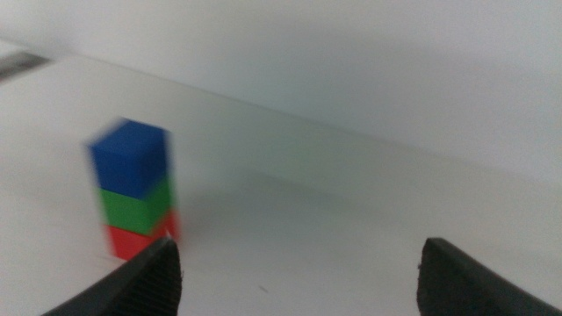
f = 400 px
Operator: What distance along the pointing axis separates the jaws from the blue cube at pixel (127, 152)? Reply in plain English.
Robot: Close to 20.6 centimeters.
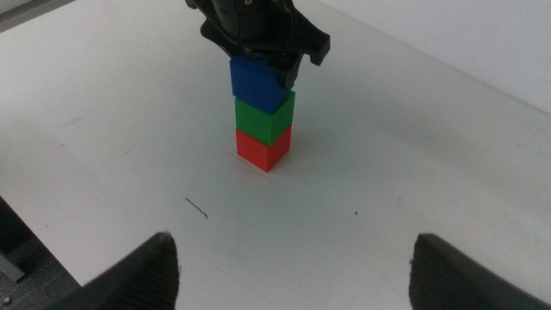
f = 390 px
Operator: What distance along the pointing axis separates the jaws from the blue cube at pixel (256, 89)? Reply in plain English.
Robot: Close to 28.7 centimeters.
